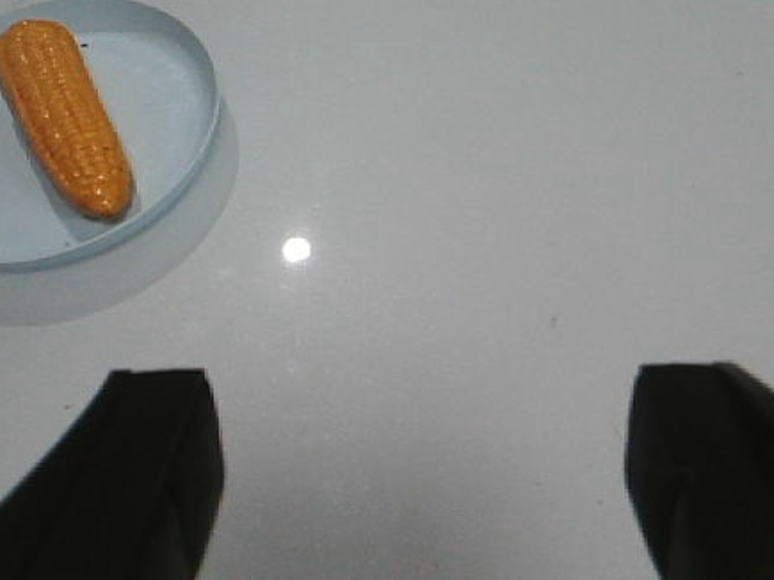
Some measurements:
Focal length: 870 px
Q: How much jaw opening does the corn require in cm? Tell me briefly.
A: To grasp the corn, the gripper must open about 4.0 centimeters.
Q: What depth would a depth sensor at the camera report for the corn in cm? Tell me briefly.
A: The range from the camera to the corn is 45.6 centimeters.
